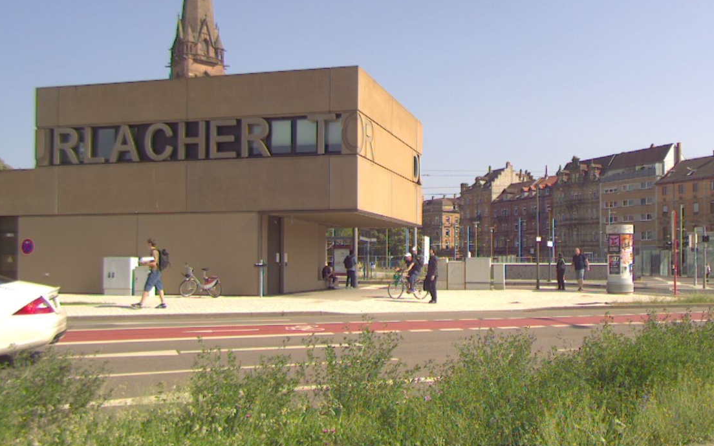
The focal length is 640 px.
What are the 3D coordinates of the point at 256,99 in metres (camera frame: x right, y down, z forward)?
(-3.41, -4.09, 22.80)

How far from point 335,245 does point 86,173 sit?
838 inches

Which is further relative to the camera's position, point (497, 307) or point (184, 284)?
point (184, 284)

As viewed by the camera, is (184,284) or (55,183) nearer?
(184,284)

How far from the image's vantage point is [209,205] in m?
23.2

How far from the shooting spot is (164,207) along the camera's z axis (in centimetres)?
2382

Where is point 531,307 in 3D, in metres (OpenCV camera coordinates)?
(4.99, 2.32, 17.62)

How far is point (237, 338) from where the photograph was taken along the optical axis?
11080mm

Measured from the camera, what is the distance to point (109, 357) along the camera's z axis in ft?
30.1

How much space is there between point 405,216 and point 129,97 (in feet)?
37.9

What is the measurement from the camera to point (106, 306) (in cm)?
1672

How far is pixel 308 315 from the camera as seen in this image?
1537cm

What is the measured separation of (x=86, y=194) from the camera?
24.8 metres

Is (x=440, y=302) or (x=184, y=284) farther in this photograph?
(x=184, y=284)

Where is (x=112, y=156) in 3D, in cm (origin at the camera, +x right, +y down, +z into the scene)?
(-887, -230, 2471)

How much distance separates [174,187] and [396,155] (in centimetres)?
866

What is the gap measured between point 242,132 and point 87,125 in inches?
258

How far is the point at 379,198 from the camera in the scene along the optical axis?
24194mm

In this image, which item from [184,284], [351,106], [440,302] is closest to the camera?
[440,302]

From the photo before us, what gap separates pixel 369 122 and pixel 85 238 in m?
11.2

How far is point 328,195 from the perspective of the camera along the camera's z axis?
21709 mm

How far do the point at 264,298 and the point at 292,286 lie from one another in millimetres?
5792

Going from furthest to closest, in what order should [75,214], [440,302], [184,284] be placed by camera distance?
[75,214], [184,284], [440,302]
